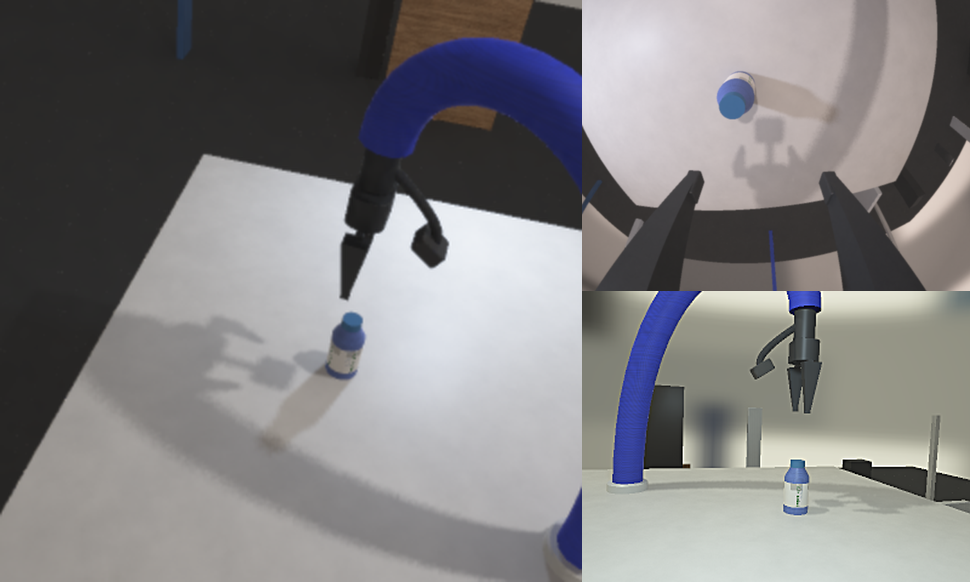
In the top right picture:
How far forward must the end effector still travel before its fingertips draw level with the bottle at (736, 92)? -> Roughly 10.5 cm ahead of the tips.
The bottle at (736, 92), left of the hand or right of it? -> For the bottle at (736, 92), it's left.
